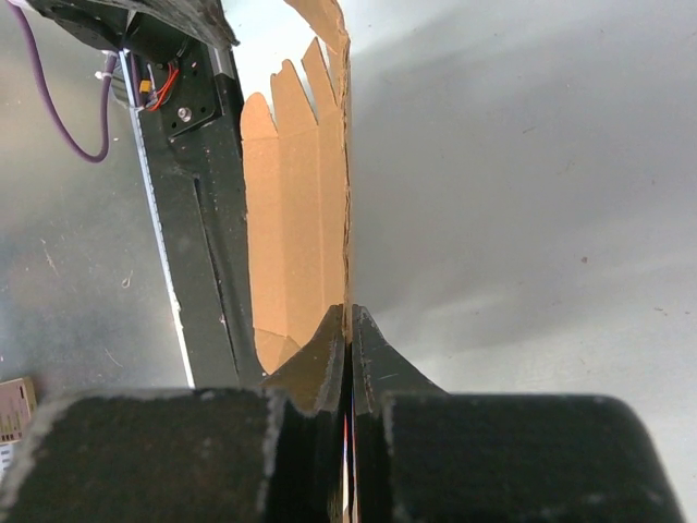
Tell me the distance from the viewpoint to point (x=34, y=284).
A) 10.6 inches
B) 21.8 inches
B) 21.8 inches
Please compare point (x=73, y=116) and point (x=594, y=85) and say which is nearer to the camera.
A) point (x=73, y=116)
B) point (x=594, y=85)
B) point (x=594, y=85)
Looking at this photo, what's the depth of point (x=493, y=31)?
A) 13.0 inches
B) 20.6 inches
A) 13.0 inches
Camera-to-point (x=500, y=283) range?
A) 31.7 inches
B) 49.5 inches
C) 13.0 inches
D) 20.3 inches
C) 13.0 inches
